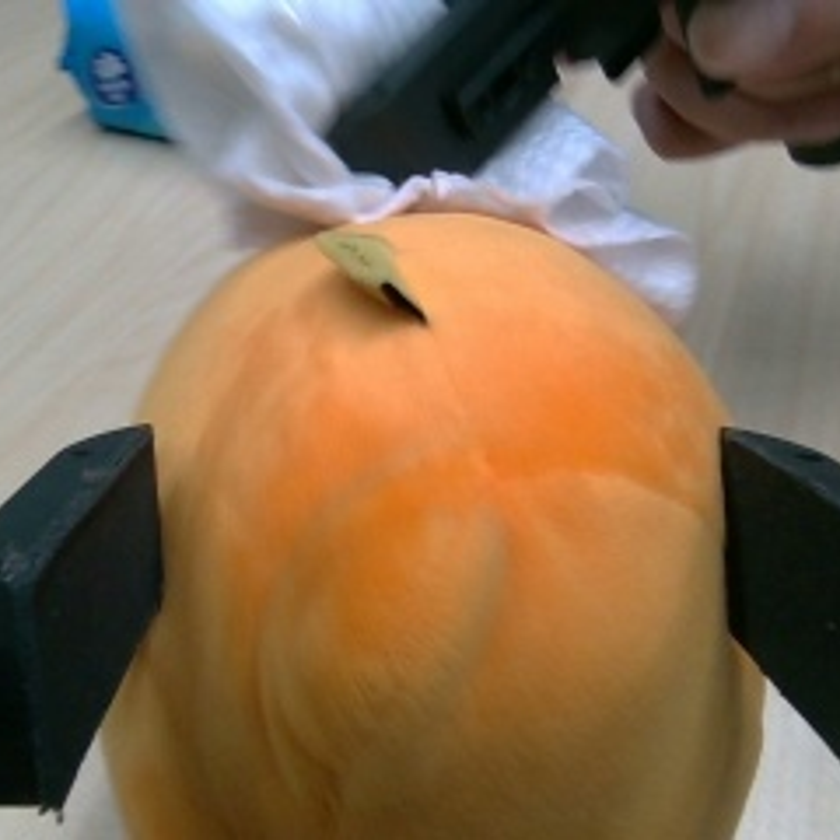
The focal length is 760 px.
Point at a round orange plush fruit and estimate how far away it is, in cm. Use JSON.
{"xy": [442, 663], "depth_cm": 7.4}
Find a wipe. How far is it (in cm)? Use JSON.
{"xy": [253, 64], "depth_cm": 11.0}
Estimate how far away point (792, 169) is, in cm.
31.3
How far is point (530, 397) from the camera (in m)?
0.085
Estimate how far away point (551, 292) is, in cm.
9.3
